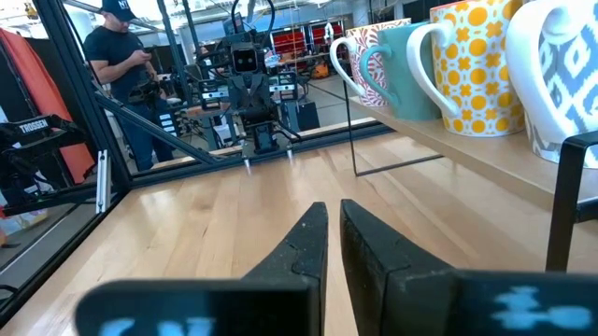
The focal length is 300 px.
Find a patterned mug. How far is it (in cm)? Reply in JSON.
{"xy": [360, 40], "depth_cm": 38.9}
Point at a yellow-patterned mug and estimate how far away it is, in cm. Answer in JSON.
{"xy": [472, 93], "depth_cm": 23.5}
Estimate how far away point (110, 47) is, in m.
2.177
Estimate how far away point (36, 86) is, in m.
2.946
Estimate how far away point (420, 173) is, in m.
0.541
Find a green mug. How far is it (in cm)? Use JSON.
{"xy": [414, 106], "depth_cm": 31.8}
